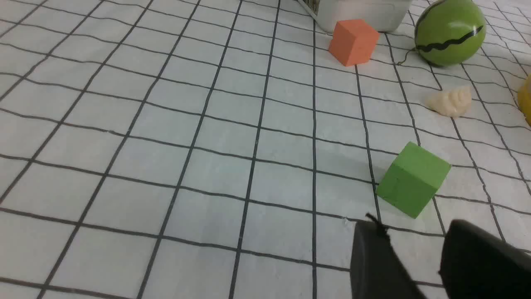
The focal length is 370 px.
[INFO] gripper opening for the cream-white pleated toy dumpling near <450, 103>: 27 mm
